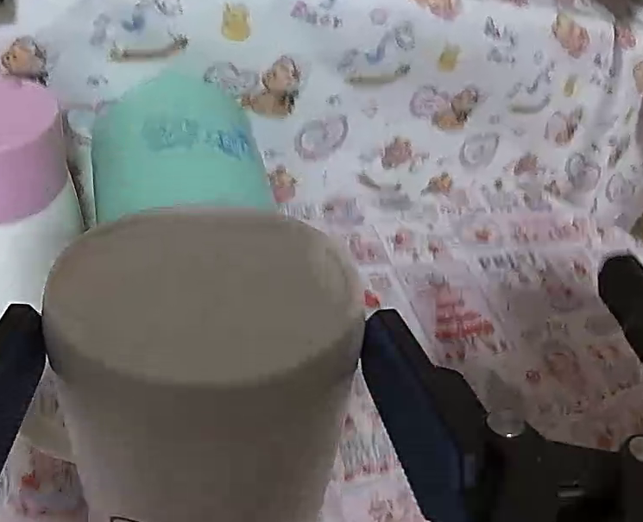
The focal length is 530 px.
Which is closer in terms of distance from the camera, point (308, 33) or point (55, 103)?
point (55, 103)

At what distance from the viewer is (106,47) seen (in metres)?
0.220

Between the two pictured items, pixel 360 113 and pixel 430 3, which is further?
pixel 360 113

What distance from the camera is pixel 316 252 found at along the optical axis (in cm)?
13.1

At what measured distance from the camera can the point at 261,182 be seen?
23.8 cm

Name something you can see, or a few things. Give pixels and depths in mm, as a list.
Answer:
- mint mug (170, 151): 218 mm
- grey-white cup (201, 401): 93 mm

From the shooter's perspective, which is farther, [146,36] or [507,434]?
[146,36]

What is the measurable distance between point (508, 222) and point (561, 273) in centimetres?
5.8

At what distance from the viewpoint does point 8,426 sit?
3.35 inches

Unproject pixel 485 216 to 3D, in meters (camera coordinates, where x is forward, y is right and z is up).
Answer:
(0.383, 0.123, 0.029)

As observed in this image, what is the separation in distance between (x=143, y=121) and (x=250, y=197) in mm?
63

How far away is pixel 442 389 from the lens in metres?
0.093

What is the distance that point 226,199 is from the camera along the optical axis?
0.711 ft

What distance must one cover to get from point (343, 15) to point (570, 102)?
22.3 centimetres

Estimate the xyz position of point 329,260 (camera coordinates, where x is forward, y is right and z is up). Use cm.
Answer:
(12.9, 0.2, 0.0)

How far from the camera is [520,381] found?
0.918ft

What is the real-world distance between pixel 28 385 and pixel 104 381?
1.9cm

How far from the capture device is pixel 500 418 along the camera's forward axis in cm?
8.6
